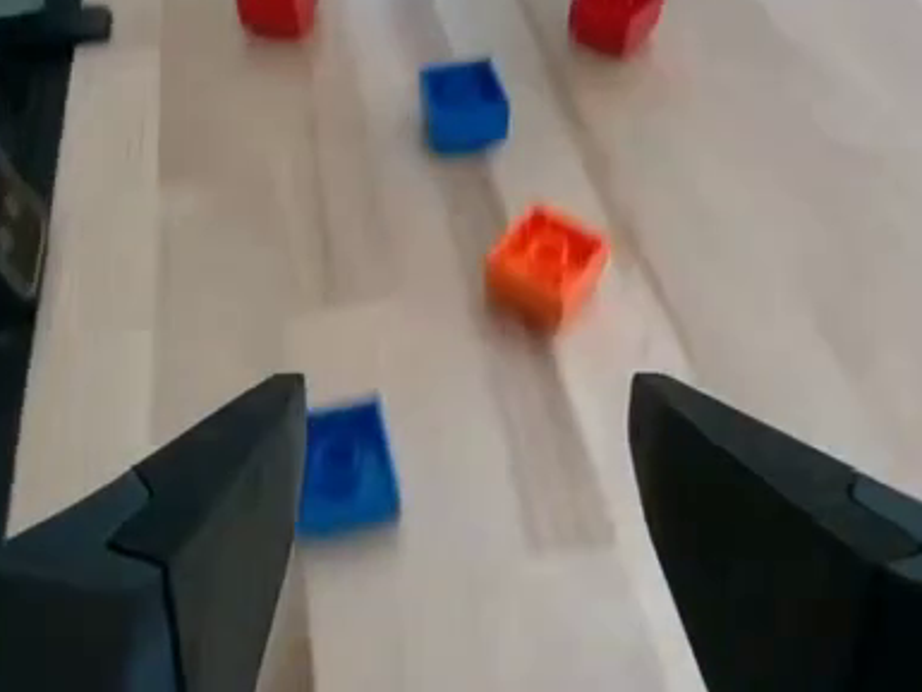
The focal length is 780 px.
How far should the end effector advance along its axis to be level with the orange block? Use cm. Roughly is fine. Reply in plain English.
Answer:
The remaining forward travel before the fingers are even with the orange block is 16cm.
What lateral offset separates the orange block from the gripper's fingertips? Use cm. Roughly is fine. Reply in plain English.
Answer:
The TCP must translate sideways to align with the orange block, by 4cm to the right.
